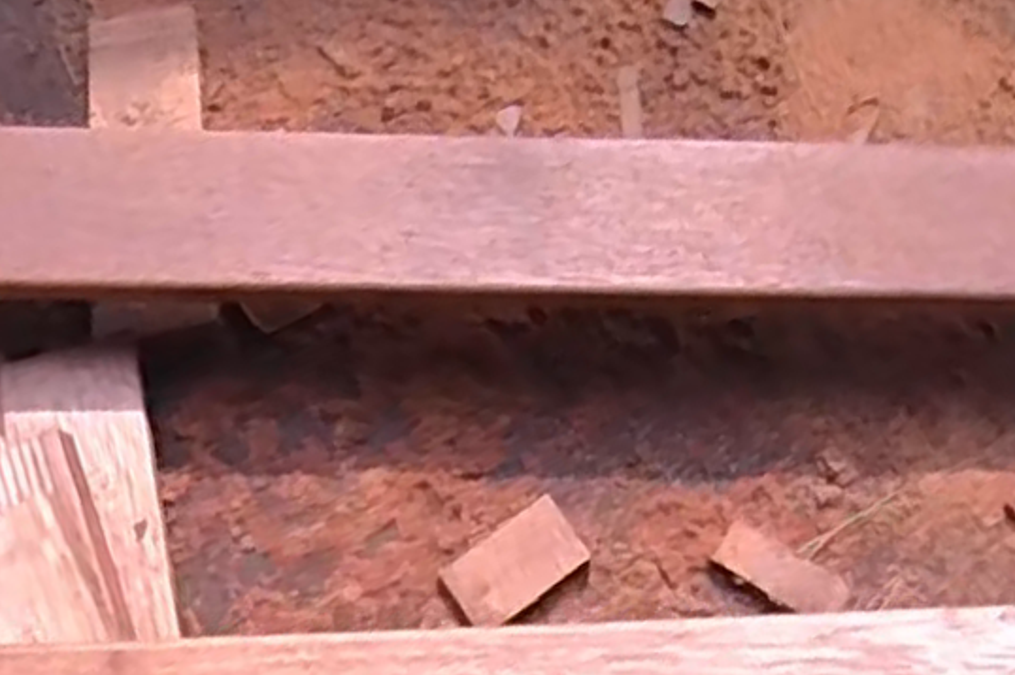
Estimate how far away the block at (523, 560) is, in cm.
56.3
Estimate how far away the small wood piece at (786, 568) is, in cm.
56.7
